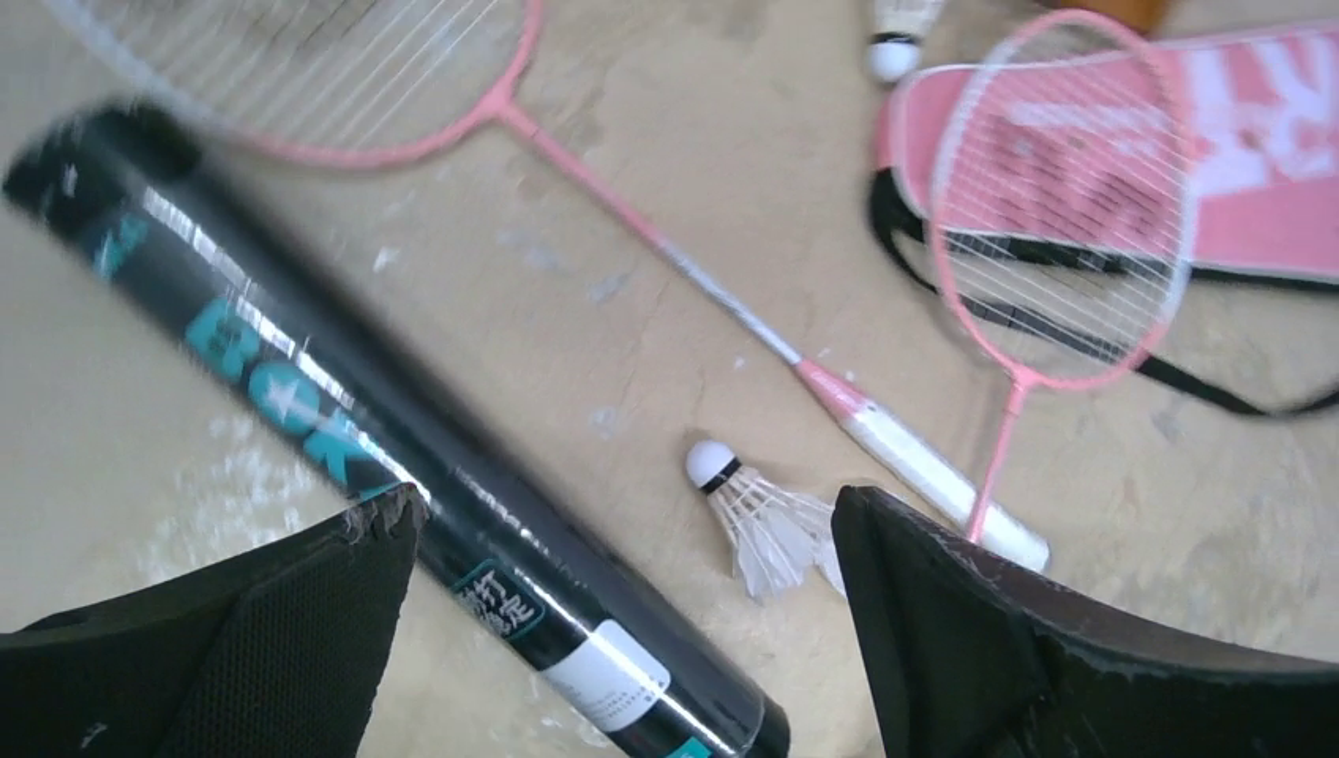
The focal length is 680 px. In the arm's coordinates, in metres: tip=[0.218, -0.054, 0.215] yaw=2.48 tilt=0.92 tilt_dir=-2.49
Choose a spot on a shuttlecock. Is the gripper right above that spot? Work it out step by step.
Shuttlecock: at (774, 520)
Spot straight below the gripper: (534, 451)
Offset right in the picture ≈ 0.115 m
Offset up in the picture ≈ -0.034 m
Picture right, in the arm's axes = (cos(yaw), sin(yaw)) = (cos(2.48), sin(2.48)) = (-0.789, 0.614)
Picture up, in the arm's axes = (-sin(yaw), cos(yaw)) = (-0.614, -0.789)
Move = offset right × picture right + offset up × picture up = 0.115 × (-0.789, 0.614) + (-0.034) × (-0.614, -0.789) = (-0.070, 0.097) m
Target = tip + move = (0.218, -0.054) + (-0.070, 0.097) = (0.148, 0.043) m
Distance to move = √((-0.070)² + 0.097²) = 0.120 m
Lined up (within 0.02 m)? 0.120 ≥ 0.02, so no
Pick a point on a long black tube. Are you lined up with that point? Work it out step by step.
Long black tube: at (114, 182)
Spot straight below the gripper: (534, 451)
Offset right in the picture ≈ -0.163 m
Offset up in the picture ≈ 0.105 m
Picture right, in the arm's axes = (cos(yaw), sin(yaw)) = (cos(2.48), sin(2.48)) = (-0.789, 0.614)
Picture up, in the arm's axes = (-sin(yaw), cos(yaw)) = (-0.614, -0.789)
Move = offset right × picture right + offset up × picture up = -0.163 × (-0.789, 0.614) + 0.105 × (-0.614, -0.789) = (0.064, -0.183) m
Target = tip + move = (0.218, -0.054) + (0.064, -0.183) = (0.282, -0.237) m
Distance to move = √(0.064² + (-0.183)²) = 0.194 m
Lined up (within 0.02 m)? 0.194 ≥ 0.02, so no
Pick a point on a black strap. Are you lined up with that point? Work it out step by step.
Black strap: at (894, 220)
Spot straight below the gripper: (534, 451)
Offset right in the picture ≈ 0.201 m
Offset up in the picture ≈ 0.132 m
Picture right, in the arm's axes = (cos(yaw), sin(yaw)) = (cos(2.48), sin(2.48)) = (-0.789, 0.614)
Picture up, in the arm's axes = (-sin(yaw), cos(yaw)) = (-0.614, -0.789)
Move = offset right × picture right + offset up × picture up = 0.201 × (-0.789, 0.614) + 0.132 × (-0.614, -0.789) = (-0.240, 0.019) m
Target = tip + move = (0.218, -0.054) + (-0.240, 0.019) = (-0.022, -0.035) m
Distance to move = √((-0.240)² + 0.019²) = 0.241 m
Lined up (within 0.02 m)? 0.241 ≥ 0.02, so no
